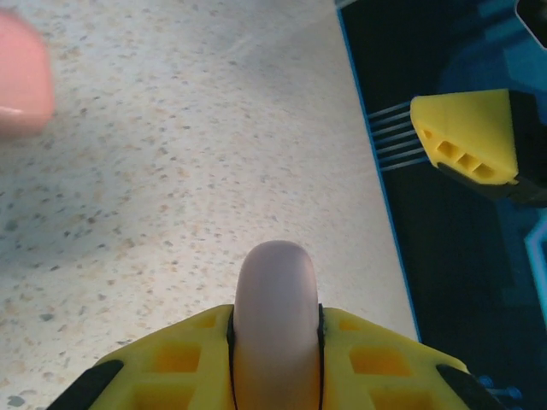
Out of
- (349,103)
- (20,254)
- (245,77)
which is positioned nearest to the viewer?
(20,254)

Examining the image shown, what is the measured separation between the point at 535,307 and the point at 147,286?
26.01 inches

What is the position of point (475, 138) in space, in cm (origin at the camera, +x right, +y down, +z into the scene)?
(10.7, -3.5, 17.5)

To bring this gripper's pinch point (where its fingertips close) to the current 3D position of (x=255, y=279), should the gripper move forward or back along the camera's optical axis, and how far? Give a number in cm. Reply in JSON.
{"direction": "back", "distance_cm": 1.7}

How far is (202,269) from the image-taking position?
190 mm

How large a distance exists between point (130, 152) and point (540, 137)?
21.7 centimetres

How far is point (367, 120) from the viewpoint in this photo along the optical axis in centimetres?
65.6

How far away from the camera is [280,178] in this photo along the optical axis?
0.293 meters

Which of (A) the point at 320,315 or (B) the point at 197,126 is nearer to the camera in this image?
(A) the point at 320,315

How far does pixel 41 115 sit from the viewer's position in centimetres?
11.7

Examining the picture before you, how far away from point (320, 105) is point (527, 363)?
57.5 cm

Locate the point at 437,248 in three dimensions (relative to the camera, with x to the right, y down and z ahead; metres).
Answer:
(0.310, 0.083, 0.626)

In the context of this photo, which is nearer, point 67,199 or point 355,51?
point 67,199

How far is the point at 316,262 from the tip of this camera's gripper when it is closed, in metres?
0.228

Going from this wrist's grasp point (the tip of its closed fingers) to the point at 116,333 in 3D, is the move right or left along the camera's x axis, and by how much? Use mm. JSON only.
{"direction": "left", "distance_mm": 68}

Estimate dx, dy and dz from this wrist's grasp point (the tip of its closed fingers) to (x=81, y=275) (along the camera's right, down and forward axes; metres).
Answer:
(-0.079, -0.006, 0.041)

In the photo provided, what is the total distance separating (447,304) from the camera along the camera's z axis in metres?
0.626

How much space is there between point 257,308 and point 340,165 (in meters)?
0.383

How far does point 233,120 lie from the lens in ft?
0.818

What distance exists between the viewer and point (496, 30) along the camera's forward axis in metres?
0.550

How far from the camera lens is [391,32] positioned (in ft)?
2.073

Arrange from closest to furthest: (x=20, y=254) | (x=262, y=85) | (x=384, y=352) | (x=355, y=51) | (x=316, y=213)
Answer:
(x=384, y=352) < (x=20, y=254) < (x=262, y=85) < (x=316, y=213) < (x=355, y=51)

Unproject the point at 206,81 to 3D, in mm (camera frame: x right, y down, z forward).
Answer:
(-47, -86, 231)

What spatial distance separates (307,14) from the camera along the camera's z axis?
0.455m

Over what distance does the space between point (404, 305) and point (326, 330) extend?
55.7cm

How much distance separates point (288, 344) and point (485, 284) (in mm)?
657

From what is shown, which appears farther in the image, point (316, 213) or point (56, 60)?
point (316, 213)
